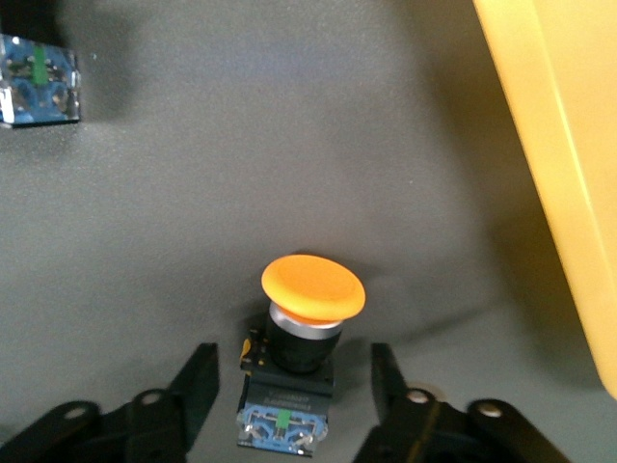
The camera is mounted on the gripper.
Point (504, 221) appears at a camera distance of 15 centimetres.
The scene depth at point (405, 78) is 14 centimetres.
The photo places point (191, 279) at a depth of 16 centimetres.
The distance between the lens and point (321, 162) is 15 centimetres.
